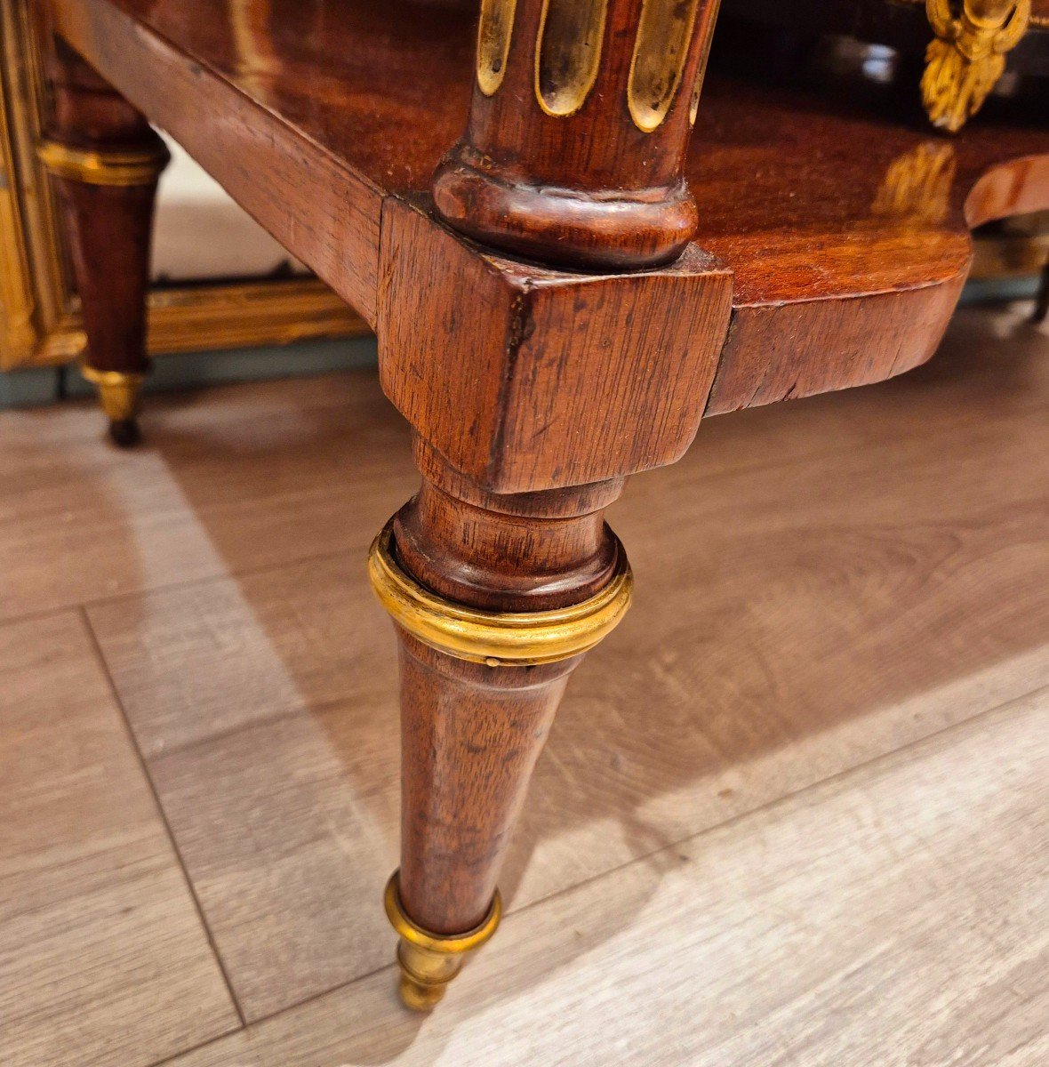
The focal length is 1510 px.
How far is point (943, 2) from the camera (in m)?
0.546
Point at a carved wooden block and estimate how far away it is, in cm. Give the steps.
Location: (542, 357)
Opposite edges: (379, 327), (708, 389)
Size in pixels = √((708 - 379)² + (389 - 327)²) = 335 px
Actual size ≈ 7.2 cm
Distance from the camera = focal length · actual size / size in pixels = 1510 · 7.2 / 335 = 32.5 cm
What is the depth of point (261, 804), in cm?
57.6
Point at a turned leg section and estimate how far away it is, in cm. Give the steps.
Location: (480, 685)
Opposite edges: (420, 1005), (518, 497)
Size in pixels = √((518 - 420)² + (1005 - 497)²) = 517 px
Actual size ≈ 13.4 cm
Distance from the camera = focal length · actual size / size in pixels = 1510 · 13.4 / 517 = 39.1 cm
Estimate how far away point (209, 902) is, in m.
0.533
